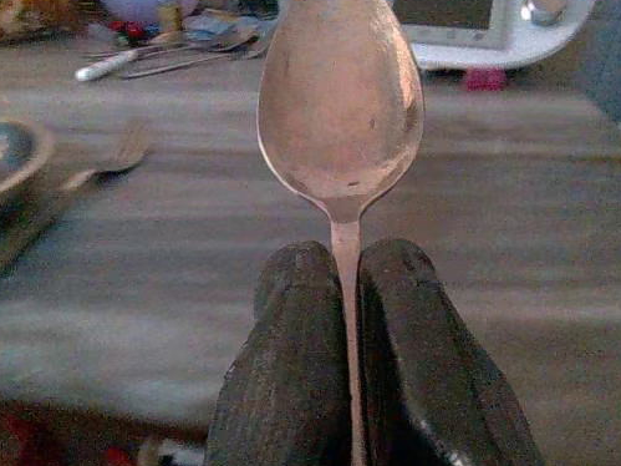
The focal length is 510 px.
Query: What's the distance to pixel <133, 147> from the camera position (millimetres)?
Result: 345 mm
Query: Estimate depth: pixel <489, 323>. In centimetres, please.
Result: 21.3 cm
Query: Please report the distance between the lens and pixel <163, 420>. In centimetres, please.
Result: 18.0 cm
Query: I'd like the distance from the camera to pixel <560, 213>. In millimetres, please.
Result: 291 mm
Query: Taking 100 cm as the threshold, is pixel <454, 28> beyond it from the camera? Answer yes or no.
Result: no
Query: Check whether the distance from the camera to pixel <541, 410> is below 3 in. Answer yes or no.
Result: no
